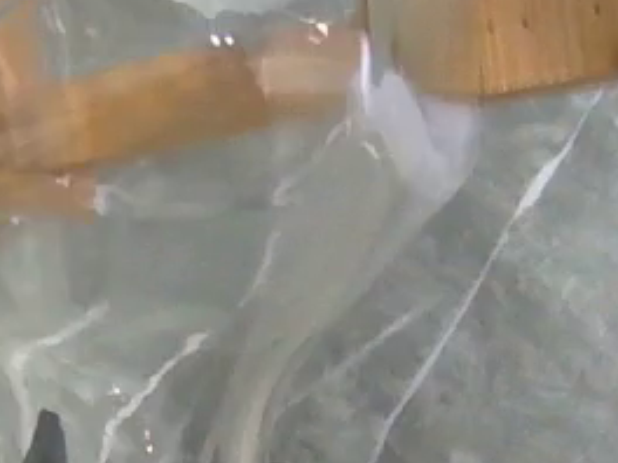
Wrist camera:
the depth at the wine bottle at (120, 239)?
Approximately 9.3 cm.
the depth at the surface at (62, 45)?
Approximately 9.1 cm.
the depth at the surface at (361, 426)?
Approximately 28.1 cm.
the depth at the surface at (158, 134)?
Approximately 9.2 cm.
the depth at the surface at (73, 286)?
Approximately 9.4 cm.
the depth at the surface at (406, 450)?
Approximately 28.6 cm.
